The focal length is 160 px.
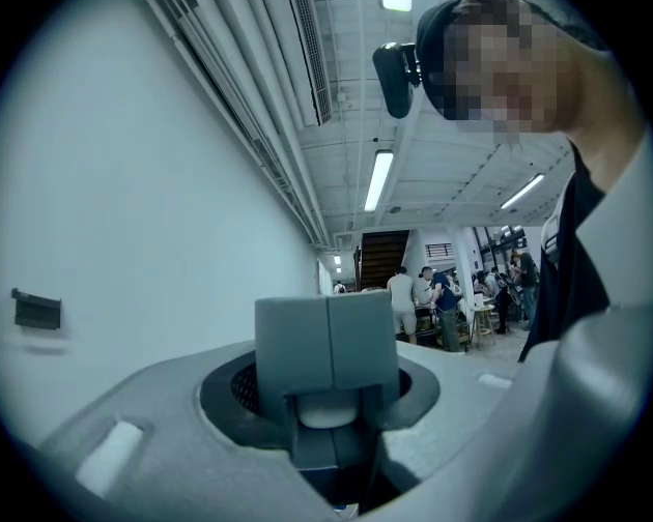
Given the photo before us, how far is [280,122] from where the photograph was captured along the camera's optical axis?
111.0 cm

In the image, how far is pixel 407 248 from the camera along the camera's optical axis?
4145 mm

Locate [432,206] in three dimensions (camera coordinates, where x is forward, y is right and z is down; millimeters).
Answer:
(3013, 2376, -1199)

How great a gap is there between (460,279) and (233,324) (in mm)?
4492

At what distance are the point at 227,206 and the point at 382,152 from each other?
5.152 ft

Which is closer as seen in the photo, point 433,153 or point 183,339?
point 183,339

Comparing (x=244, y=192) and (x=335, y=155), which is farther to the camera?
(x=335, y=155)

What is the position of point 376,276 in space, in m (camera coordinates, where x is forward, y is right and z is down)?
(4.742, 1.562, 0.470)

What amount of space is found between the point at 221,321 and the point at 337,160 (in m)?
2.189

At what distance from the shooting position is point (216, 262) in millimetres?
933

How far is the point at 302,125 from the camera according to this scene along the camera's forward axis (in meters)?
1.140

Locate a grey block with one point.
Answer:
(325,346)

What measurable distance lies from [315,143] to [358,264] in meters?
3.541

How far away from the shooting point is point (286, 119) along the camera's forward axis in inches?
39.01

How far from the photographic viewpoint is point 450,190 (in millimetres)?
2369

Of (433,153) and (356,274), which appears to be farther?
(356,274)

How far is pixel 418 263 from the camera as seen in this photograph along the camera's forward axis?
11.865ft

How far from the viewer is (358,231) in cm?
355.0
